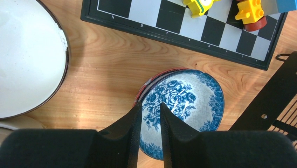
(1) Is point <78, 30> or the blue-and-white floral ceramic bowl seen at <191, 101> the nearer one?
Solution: Point <78, 30> is closest.
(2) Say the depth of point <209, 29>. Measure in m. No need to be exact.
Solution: The camera is 0.22 meters from point <209, 29>.
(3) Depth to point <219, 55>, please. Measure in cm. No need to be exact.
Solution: The camera is 24 centimeters from point <219, 55>.
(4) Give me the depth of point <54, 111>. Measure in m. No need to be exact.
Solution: That's 0.20 meters.
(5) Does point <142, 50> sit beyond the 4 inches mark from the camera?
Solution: Yes
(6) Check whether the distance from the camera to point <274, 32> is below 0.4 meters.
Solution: Yes
